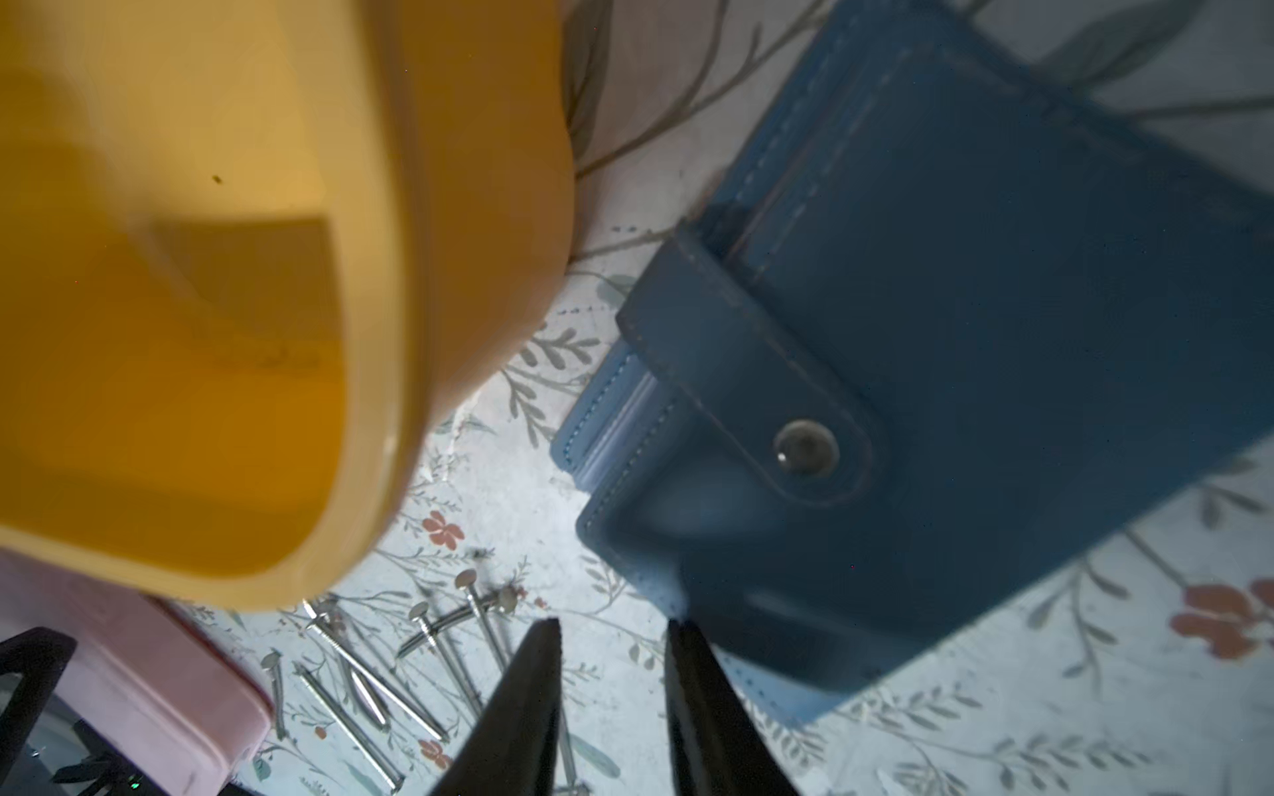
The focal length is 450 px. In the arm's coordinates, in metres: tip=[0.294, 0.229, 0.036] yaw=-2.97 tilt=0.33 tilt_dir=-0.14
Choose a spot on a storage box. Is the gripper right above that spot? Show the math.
Storage box: at (208, 276)
Going straight down, the gripper lands at: (633, 612)
Error right in the image: about -0.133 m
Error up in the image: about 0.064 m
Image right, in the arm's axes = (cos(yaw), sin(yaw)) = (cos(-2.97), sin(-2.97)) = (-0.985, -0.171)
Image up, in the arm's axes = (-sin(yaw), cos(yaw)) = (0.171, -0.985)
Move = error right * image right + error up * image up = -0.133 * (-0.985, -0.171) + 0.064 * (0.171, -0.985) = (0.142, -0.040) m
Goal = tip + move = (0.294, 0.229) + (0.142, -0.040) = (0.436, 0.189) m
Length of the move = sqrt(0.142^2 + (-0.040)^2) = 0.148 m
Lined up (within 0.02 m)? 0.148 >= 0.02, so no
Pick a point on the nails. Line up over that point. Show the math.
Nails: at (380, 682)
Going straight down, the gripper lands at: (633, 612)
Error right in the image: about -0.112 m
Error up in the image: about -0.087 m
Image right, in the arm's axes = (cos(yaw), sin(yaw)) = (cos(-2.97), sin(-2.97)) = (-0.985, -0.171)
Image up, in the arm's axes = (-sin(yaw), cos(yaw)) = (0.171, -0.985)
Move = error right * image right + error up * image up = -0.112 * (-0.985, -0.171) + (-0.087) * (0.171, -0.985) = (0.095, 0.105) m
Goal = tip + move = (0.294, 0.229) + (0.095, 0.105) = (0.389, 0.334) m
Length of the move = sqrt(0.095^2 + 0.105^2) = 0.142 m
Lined up before the move (within 0.02 m)? 0.142 >= 0.02, so no
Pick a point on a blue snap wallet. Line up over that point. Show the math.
Blue snap wallet: at (967, 343)
Going straight down, the gripper lands at: (633, 612)
Error right in the image: about 0.050 m
Error up in the image: about 0.063 m
Image right, in the arm's axes = (cos(yaw), sin(yaw)) = (cos(-2.97), sin(-2.97)) = (-0.985, -0.171)
Image up, in the arm's axes = (-sin(yaw), cos(yaw)) = (0.171, -0.985)
Move = error right * image right + error up * image up = 0.050 * (-0.985, -0.171) + 0.063 * (0.171, -0.985) = (-0.038, -0.071) m
Goal = tip + move = (0.294, 0.229) + (-0.038, -0.071) = (0.256, 0.158) m
Length of the move = sqrt((-0.038)^2 + (-0.071)^2) = 0.081 m
Lined up before the move (within 0.02 m)? 0.081 >= 0.02, so no
